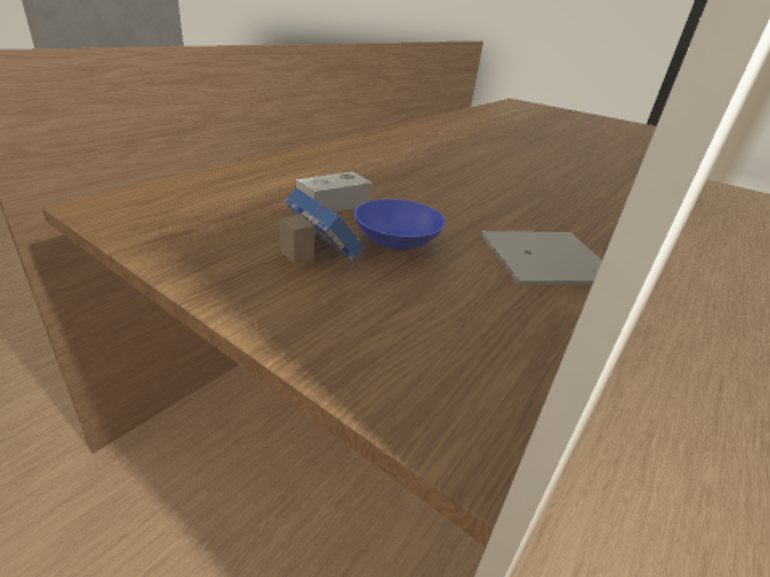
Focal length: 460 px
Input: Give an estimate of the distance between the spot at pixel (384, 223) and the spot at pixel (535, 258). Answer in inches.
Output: 10.2
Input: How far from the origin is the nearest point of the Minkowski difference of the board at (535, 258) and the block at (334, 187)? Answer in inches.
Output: 8.7
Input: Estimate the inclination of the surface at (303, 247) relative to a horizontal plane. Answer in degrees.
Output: 90
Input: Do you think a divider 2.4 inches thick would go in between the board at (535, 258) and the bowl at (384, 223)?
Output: Yes
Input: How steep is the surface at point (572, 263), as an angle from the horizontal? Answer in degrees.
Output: 0
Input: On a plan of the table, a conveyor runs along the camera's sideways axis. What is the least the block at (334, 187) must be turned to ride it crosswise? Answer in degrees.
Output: 50
